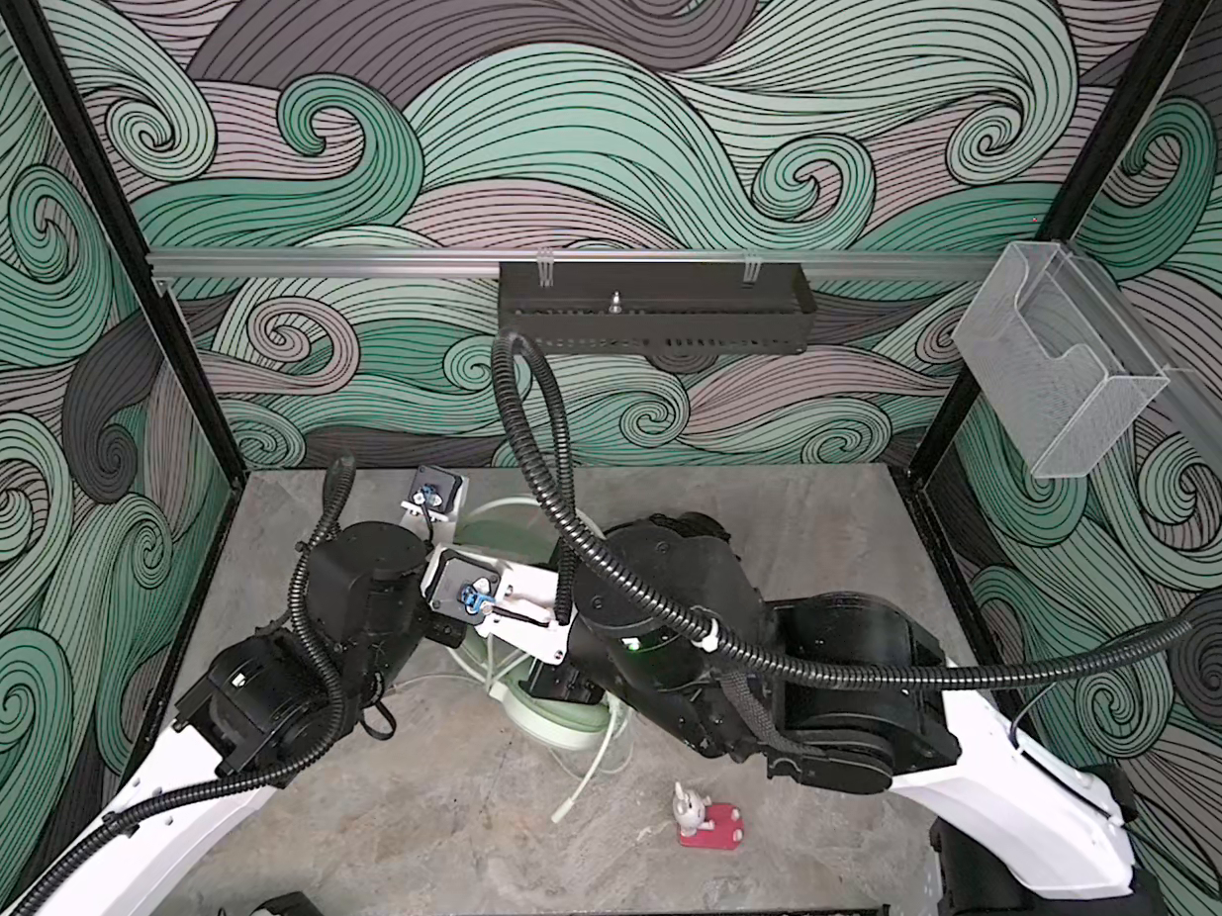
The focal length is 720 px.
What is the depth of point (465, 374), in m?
1.157
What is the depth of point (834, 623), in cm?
33.8
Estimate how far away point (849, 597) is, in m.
0.343
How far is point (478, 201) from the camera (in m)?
0.933
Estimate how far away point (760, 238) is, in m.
0.980
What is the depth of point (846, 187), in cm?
92.5
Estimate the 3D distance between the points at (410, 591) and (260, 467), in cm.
93.5
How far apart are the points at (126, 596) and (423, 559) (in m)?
0.703
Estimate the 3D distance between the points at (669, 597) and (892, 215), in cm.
89.7
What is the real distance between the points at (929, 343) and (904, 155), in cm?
31.5
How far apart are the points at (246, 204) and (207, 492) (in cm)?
47.5
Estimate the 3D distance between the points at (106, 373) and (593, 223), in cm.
66.3
